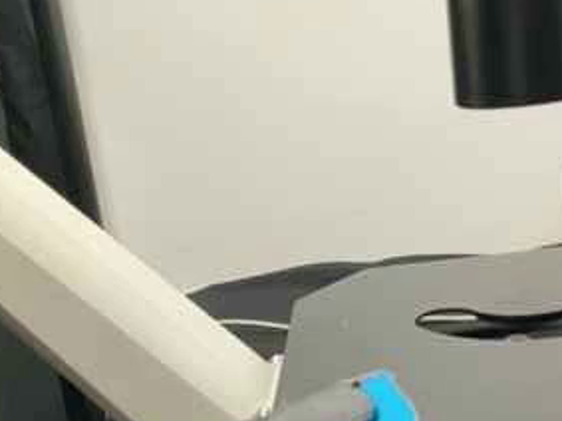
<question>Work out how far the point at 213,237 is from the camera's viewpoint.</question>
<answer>113.2 cm</answer>
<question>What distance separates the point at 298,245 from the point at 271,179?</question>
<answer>9.2 cm</answer>
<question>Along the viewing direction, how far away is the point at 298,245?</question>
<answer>111.8 cm</answer>
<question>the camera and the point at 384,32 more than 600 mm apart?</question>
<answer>yes</answer>
